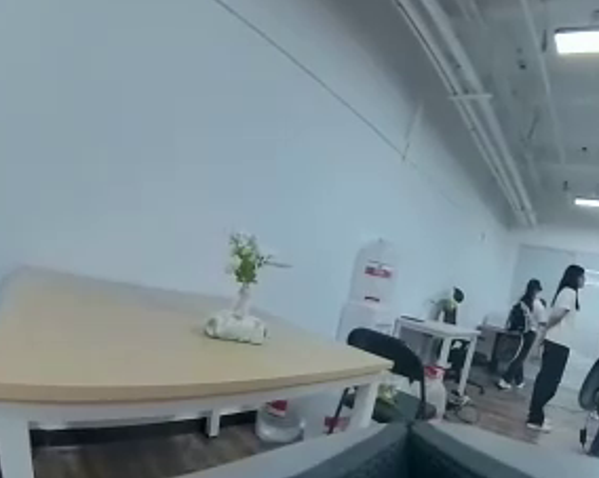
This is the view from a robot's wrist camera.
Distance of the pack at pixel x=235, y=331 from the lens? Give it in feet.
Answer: The depth is 2.8 ft.
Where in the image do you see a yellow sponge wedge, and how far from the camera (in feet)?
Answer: I can't tell, because I don't see any yellow sponge wedge.
